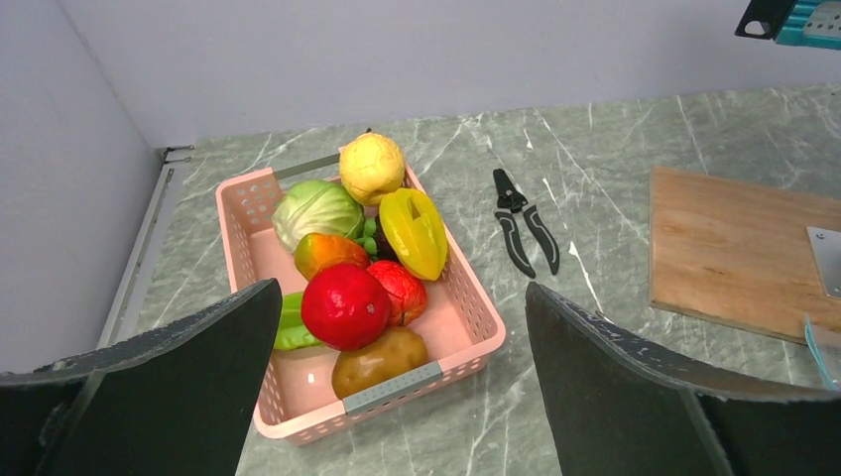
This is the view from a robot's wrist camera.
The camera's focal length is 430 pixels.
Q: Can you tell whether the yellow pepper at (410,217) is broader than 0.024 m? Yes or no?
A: yes
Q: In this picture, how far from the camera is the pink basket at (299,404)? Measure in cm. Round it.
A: About 40 cm.
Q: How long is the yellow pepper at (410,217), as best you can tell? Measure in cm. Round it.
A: About 10 cm, I think.
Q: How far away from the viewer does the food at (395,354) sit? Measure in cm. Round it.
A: It's 38 cm away.
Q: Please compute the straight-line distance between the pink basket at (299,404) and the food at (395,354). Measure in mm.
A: Straight line: 110 mm.
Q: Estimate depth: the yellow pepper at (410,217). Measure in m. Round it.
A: About 0.41 m from the camera.
